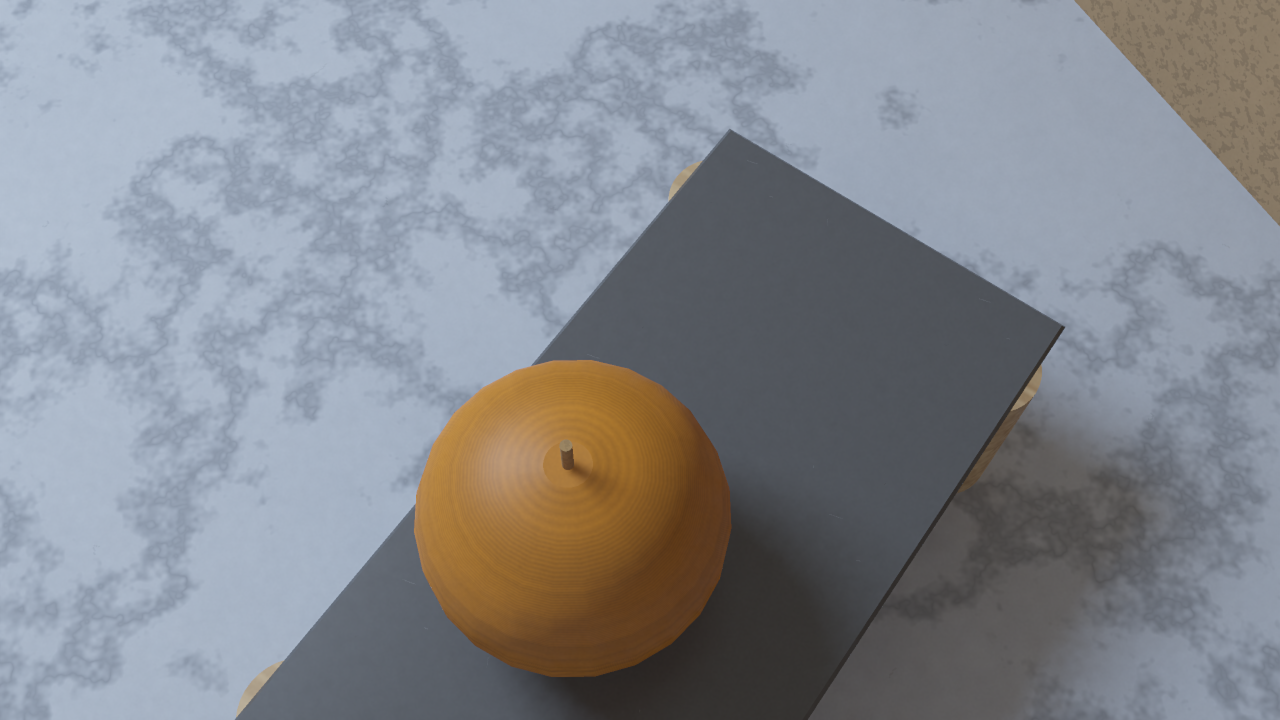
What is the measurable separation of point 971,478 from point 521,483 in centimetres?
17.3

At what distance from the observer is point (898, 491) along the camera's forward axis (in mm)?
339

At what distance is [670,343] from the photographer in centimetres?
35.7

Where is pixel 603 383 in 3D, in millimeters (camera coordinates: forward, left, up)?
(287, 8, -5)

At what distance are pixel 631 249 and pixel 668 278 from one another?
0.044 ft

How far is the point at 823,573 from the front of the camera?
1.083 ft

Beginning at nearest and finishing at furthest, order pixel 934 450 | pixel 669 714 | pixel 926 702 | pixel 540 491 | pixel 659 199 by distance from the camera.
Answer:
1. pixel 540 491
2. pixel 669 714
3. pixel 934 450
4. pixel 926 702
5. pixel 659 199

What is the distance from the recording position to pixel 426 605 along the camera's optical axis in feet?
1.070

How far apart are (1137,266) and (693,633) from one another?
0.211m

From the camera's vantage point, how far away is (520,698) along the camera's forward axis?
0.317 meters

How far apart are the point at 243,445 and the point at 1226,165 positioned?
333 millimetres

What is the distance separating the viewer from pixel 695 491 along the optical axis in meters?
0.281

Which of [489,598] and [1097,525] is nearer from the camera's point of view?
[489,598]

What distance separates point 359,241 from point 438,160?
0.039 m

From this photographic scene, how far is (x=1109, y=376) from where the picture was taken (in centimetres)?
42.3

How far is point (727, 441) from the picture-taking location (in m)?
0.345

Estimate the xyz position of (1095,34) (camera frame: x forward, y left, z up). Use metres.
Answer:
(0.480, -0.161, 0.115)

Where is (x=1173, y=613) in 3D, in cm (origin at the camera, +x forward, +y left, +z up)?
(39.1, -15.3, -7.3)

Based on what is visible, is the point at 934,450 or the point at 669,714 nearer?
the point at 669,714

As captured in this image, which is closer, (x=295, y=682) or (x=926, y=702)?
(x=295, y=682)

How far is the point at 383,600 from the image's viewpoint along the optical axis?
1.071ft

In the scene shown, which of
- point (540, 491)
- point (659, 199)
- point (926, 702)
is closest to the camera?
point (540, 491)

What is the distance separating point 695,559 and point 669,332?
0.300ft
